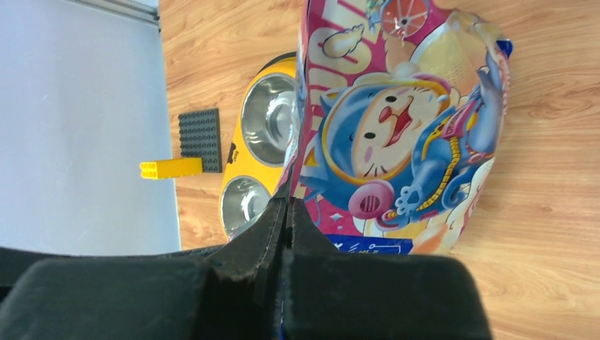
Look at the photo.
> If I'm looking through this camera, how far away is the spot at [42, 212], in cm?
About 58.8 cm
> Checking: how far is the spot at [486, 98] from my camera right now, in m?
About 0.184 m
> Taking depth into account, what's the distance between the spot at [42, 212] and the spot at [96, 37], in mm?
About 385 mm
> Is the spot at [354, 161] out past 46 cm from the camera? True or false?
False
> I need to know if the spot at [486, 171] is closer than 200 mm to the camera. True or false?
False
